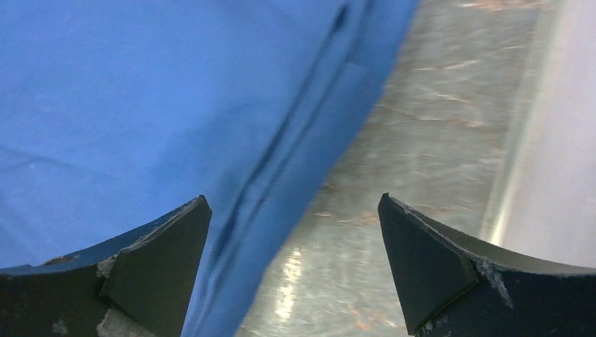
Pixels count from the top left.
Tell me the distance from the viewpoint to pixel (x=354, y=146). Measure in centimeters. Its depth is about 27.3 cm.
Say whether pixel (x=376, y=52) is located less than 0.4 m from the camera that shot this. Yes
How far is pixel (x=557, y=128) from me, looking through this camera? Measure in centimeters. Roughly 26.0 cm.
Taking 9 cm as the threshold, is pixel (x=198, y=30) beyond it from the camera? Yes
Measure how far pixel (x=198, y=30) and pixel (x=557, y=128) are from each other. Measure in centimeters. Roughly 29.8 cm.
